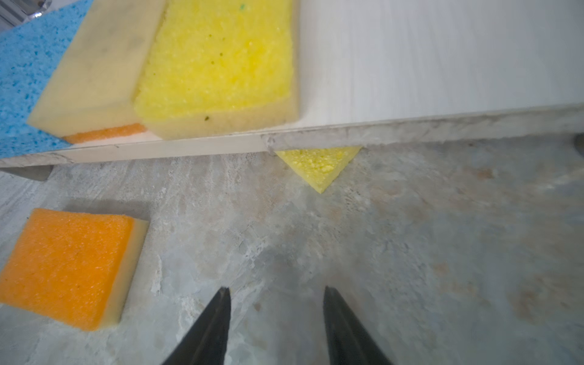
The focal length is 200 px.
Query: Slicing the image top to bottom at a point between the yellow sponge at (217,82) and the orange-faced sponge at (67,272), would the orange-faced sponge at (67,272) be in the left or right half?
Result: left
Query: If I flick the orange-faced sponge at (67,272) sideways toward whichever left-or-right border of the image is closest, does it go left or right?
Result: left
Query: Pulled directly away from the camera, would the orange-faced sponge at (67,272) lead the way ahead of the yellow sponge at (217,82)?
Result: yes
